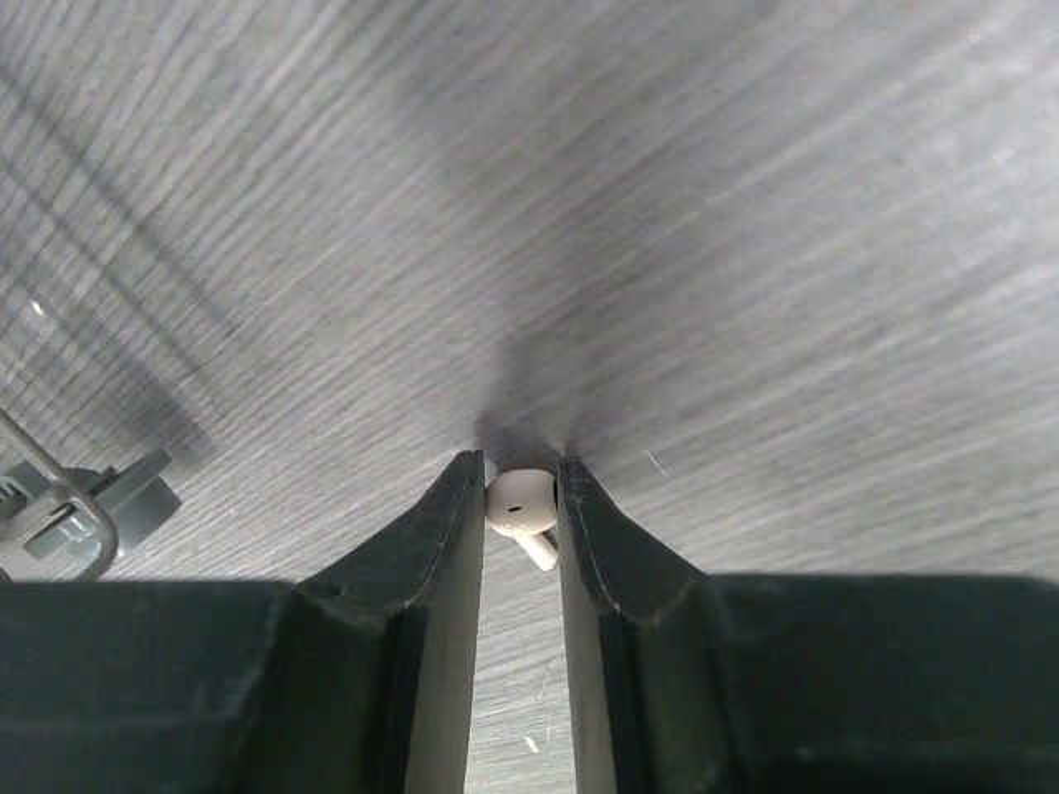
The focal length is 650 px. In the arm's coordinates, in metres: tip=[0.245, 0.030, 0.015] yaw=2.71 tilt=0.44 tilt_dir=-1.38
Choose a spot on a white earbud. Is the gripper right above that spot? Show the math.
White earbud: pixel (520, 497)
Spot straight below the gripper: (519, 474)
Offset right in the image ~ 0.001 m
Offset up in the image ~ -0.003 m
Image right, in the arm's axes = (cos(yaw), sin(yaw)) = (cos(2.71), sin(2.71)) = (-0.908, 0.418)
Image up, in the arm's axes = (-sin(yaw), cos(yaw)) = (-0.418, -0.908)
Move = offset right * image right + offset up * image up = 0.001 * (-0.908, 0.418) + (-0.003) * (-0.418, -0.908) = (0.000, 0.003) m
Target = tip + move = (0.245, 0.030) + (0.000, 0.003) = (0.245, 0.033) m
Distance to move = sqrt(0.000**2 + 0.003**2) = 0.003 m
Lined up (within 0.02 m)? 0.003 < 0.02, so yes
